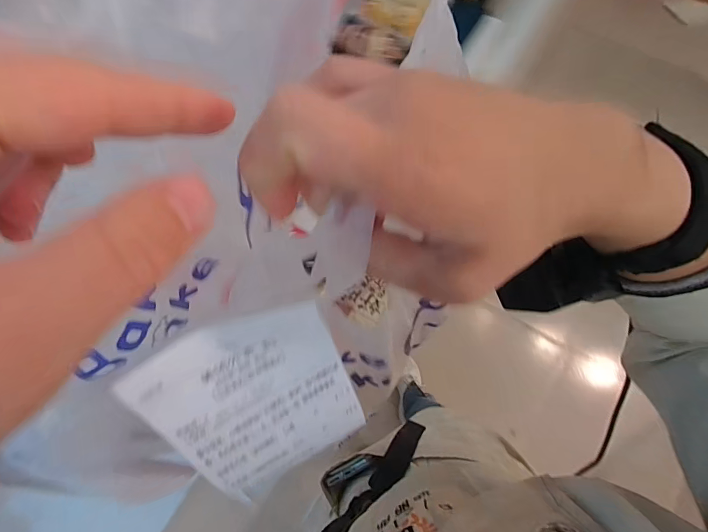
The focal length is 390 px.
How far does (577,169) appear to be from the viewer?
139 mm

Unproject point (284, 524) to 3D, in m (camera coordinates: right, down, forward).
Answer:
(-0.235, 0.871, 1.332)

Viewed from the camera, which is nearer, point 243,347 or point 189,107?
point 189,107

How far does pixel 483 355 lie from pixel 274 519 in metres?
0.904

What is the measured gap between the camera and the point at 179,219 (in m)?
0.089

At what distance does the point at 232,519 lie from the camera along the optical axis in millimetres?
1253

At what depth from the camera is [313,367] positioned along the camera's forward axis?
0.603 ft

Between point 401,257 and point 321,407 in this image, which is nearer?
point 401,257

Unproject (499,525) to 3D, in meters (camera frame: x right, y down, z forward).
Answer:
(0.099, 0.176, 0.269)

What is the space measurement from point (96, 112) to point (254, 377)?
0.117m

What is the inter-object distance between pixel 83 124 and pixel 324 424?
169 mm

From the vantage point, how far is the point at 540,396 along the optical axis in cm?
125.4

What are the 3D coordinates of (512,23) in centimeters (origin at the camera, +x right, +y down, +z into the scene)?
(62.0, -94.8, 154.4)

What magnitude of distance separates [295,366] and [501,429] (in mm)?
1369

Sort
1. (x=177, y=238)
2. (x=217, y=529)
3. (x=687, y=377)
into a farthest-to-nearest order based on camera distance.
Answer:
1. (x=217, y=529)
2. (x=687, y=377)
3. (x=177, y=238)

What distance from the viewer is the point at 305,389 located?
0.615 feet

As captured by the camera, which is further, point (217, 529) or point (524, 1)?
point (524, 1)

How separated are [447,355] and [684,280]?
131.4cm

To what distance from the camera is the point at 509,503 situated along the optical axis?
29.3 centimetres

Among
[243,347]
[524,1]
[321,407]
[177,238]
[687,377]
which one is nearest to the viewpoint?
[177,238]

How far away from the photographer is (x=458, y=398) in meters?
1.440

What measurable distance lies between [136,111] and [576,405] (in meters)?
1.357

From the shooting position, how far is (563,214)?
0.139 metres
